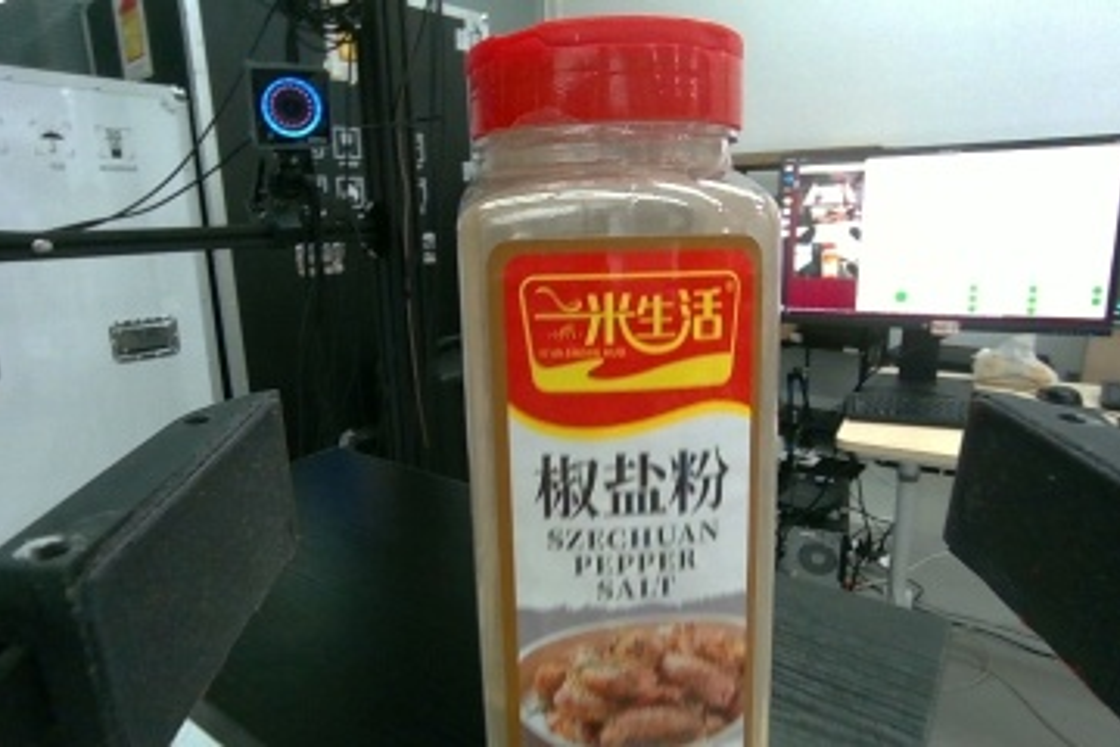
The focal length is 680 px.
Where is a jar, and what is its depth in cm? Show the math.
Pixel: (617, 244)
Edges: (466, 382), (774, 378)
Apparent span = √((774 − 466)² + (382 − 378)²) = 308 px
Actual span ≈ 6.5 cm
Depth = focal length × actual span / apparent span = 680 × 6.5 / 308 = 14.4 cm
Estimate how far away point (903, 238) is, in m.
1.354
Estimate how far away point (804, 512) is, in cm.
158.9
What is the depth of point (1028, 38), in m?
2.171
